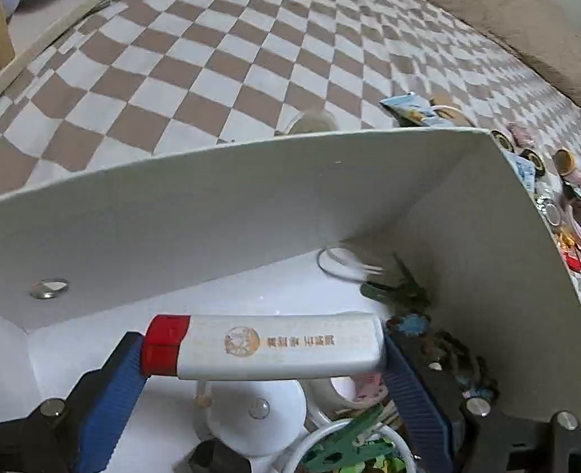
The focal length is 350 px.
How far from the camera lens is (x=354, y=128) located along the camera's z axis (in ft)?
1.051

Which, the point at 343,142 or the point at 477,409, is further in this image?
the point at 343,142

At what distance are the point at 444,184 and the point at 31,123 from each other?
0.297 m

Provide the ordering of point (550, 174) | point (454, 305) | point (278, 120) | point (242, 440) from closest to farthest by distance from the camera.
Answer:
1. point (242, 440)
2. point (454, 305)
3. point (278, 120)
4. point (550, 174)

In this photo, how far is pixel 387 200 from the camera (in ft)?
0.654

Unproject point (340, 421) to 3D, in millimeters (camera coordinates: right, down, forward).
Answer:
(28, 97, 162)

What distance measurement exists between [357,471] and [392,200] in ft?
0.525

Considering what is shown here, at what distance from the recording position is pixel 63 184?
0.256 feet

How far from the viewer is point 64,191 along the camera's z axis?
0.264 feet

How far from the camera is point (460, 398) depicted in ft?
0.242

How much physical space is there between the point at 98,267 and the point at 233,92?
0.212 meters

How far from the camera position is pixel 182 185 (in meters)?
0.106

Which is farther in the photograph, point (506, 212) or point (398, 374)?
point (506, 212)

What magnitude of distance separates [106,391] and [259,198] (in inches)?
3.56

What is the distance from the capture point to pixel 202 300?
18.6cm

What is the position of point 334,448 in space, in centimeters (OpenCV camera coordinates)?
(2.5, 10.7, 15.1)

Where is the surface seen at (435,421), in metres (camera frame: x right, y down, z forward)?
(0.036, 0.044, 0.069)

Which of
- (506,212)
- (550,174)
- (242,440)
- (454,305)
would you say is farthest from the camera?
(550,174)

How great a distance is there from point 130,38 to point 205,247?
0.260 metres

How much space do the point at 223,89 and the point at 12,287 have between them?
9.30 inches

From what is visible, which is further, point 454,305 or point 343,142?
point 454,305

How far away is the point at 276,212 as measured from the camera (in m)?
0.153

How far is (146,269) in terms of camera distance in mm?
146
